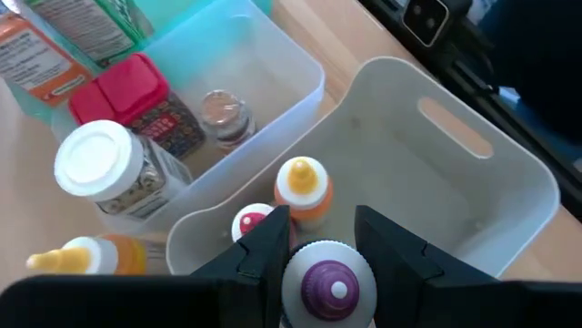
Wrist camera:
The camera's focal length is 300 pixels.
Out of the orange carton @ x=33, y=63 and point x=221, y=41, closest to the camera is the orange carton @ x=33, y=63.
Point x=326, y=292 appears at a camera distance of 7 centimetres.
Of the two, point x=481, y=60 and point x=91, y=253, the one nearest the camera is point x=91, y=253.
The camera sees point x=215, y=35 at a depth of 27 centimetres.
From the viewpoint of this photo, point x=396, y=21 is 30 centimetres away.
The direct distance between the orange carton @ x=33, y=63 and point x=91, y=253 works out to 15 centimetres.
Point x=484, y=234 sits 20 centimetres from the camera.
